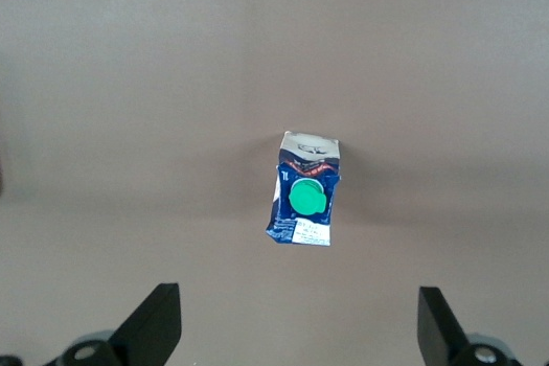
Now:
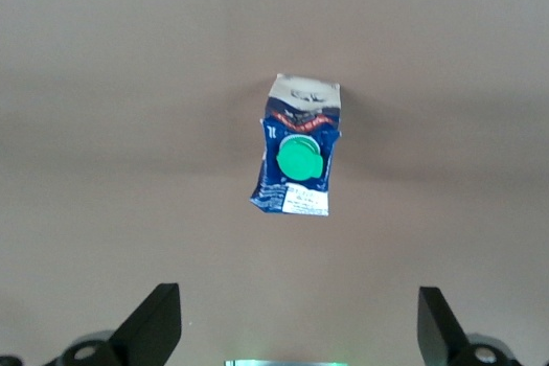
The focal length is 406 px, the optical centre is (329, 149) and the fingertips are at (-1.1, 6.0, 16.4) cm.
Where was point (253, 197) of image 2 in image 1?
[268, 229]
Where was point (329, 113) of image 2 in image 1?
[331, 162]
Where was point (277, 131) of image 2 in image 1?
[289, 175]
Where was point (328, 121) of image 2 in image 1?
[330, 168]
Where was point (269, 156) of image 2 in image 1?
[282, 195]
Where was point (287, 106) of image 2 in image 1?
[295, 156]
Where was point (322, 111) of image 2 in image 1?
[325, 160]
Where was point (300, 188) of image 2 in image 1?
[307, 222]
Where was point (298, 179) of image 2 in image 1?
[305, 214]
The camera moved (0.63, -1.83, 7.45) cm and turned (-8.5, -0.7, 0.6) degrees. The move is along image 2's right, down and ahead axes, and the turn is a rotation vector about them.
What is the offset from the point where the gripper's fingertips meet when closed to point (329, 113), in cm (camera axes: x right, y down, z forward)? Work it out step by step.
Match in image 1: (331, 162)
Lens distortion: small, but the point shifts too little to triangulate reliably
Estimated depth ≈ 36.0 cm
Right of the camera = (x - centre x) · depth / focal length = (329 - 329) · 36.0 / 406 = 0.0 cm
Down from the camera = (y - centre y) · depth / focal length = (113 - 149) · 36.0 / 406 = -3.2 cm
From the fingertips = (right, down, depth) - fingertips = (0.0, -3.2, 36.0) - (-1.1, 6.0, 16.4) = (1.1, -9.2, 19.6) cm
Between the fingers? no
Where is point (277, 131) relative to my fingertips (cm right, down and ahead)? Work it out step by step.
Match in image 1: (289, 175)
Lens distortion: small
With the camera's turn undone = (289, 175) rotated by (8.5, 0.7, -0.6) degrees = (294, 115)
Disparity in x = 294 - 277 = 17 px
Pixels from centre = 294 - 329 = -35 px
Depth = (focal length · move right - pixels from centre · move ahead) / disparity = (406 · 0.63 - (-35) · 7.45) / 17 = (255.78 - (-260.75)) / 17 = 516.53 / 17 = 30.4 cm
Right of the camera = (x - centre x) · depth / focal length = (277 - 329) · 30.4 / 406 = -3.9 cm
Down from the camera = (y - centre y) · depth / focal length = (131 - 149) · 30.4 / 406 = -1.3 cm
From the fingertips = (right, down, depth) - fingertips = (-3.9, -1.3, 30.4) - (-1.1, 6.0, 16.4) = (-2.8, -7.3, 14.0) cm
Between the fingers? no
